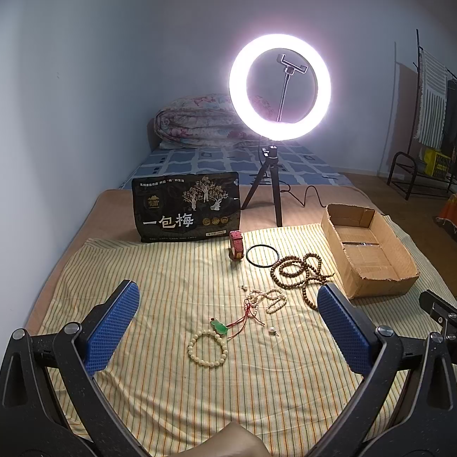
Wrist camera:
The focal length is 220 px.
Would you mind estimating how wide the black snack bag is (cm)? Round it. 15 centimeters
When you look at this picture and think about how far things are from the camera, which would you say is nearer, the box at (374,264) or the tripod? the box
Say which is more distant from the camera: the black snack bag or the striped cloth at (284,386). the black snack bag
How far from the box at (374,264) is the striped cloth at (284,386) (cm)? Round it. 34 centimeters
What is the longest measurement of the black snack bag (cm)? Round it. 23 centimeters
